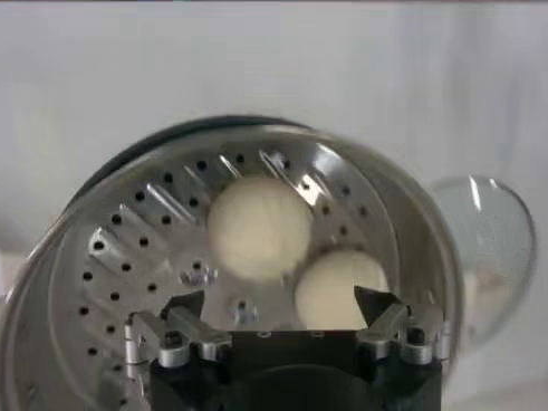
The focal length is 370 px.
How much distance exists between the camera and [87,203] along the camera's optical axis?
0.574 ft

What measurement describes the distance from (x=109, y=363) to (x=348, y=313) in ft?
0.623

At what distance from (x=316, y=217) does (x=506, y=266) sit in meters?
0.413

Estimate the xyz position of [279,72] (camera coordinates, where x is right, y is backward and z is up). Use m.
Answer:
(0.006, -0.402, 0.145)

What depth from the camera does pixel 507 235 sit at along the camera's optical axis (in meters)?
0.534

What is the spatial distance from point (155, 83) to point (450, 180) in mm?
381

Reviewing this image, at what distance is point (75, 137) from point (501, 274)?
597 mm

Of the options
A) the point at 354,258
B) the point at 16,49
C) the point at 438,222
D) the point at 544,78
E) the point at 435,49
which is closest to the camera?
the point at 438,222

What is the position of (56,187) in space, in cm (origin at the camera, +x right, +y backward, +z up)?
(-22.4, -37.0, 1.9)

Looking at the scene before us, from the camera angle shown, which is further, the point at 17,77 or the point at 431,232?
the point at 17,77

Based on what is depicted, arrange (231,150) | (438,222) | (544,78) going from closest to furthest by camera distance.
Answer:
1. (438,222)
2. (231,150)
3. (544,78)

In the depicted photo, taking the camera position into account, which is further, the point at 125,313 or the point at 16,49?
the point at 16,49

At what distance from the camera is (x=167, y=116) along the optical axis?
1.258ft

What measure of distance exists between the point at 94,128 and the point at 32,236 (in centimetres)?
13.1

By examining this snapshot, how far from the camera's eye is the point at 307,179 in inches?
11.11

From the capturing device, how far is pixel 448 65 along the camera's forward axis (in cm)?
44.9

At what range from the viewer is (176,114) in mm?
385

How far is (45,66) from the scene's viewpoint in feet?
1.123

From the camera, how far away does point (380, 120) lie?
17.43 inches

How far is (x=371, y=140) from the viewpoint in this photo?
446mm

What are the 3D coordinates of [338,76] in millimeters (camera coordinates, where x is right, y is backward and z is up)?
(73, -419, 145)

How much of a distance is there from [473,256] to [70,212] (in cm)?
52.8

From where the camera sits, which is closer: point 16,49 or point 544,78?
point 16,49
